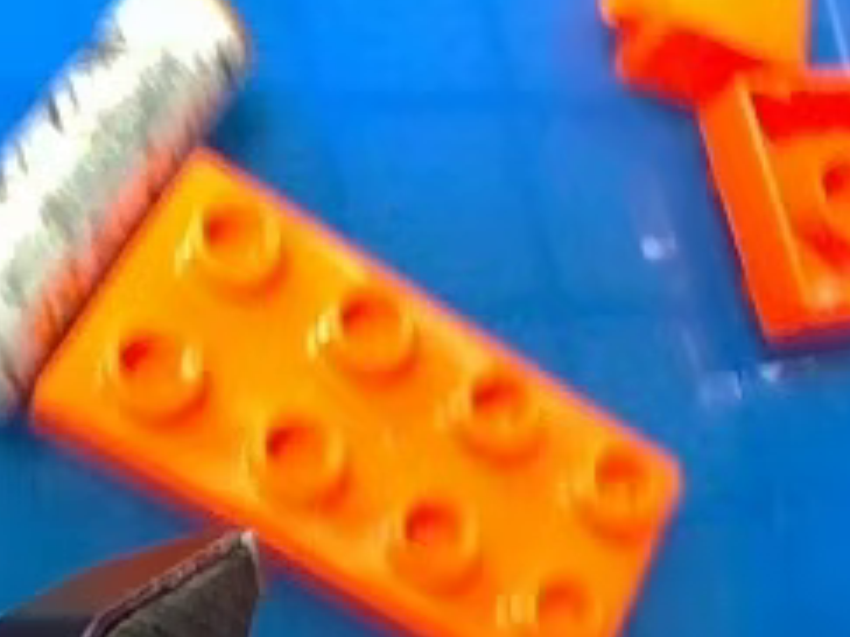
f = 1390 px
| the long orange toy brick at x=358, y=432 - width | 3.0 cm |
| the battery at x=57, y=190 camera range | 12.7 cm |
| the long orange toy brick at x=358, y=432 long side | 6.3 cm |
